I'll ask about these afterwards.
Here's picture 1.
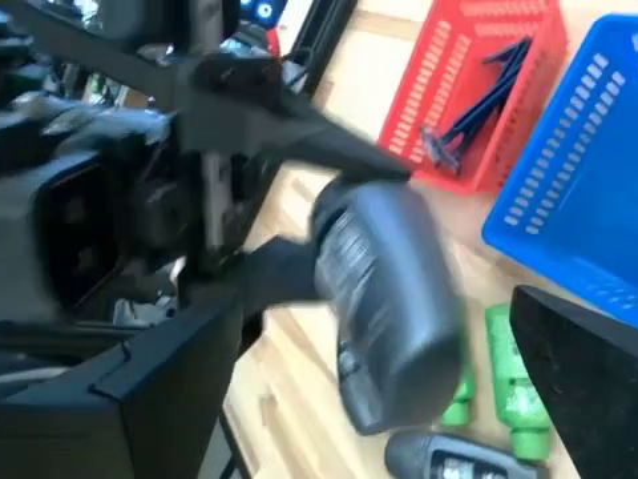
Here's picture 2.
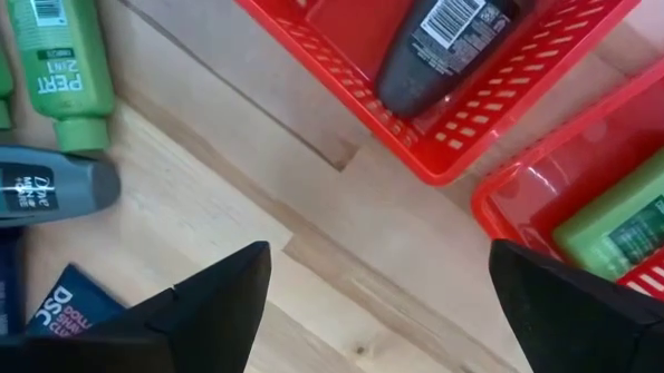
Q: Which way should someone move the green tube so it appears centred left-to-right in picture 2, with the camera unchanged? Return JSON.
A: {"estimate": "right"}
